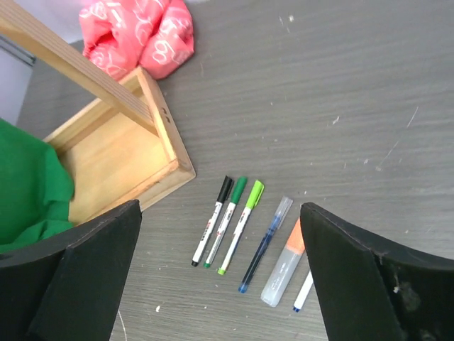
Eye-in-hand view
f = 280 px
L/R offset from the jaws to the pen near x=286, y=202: Right: 0.088 m
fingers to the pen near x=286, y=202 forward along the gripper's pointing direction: 0.130 m
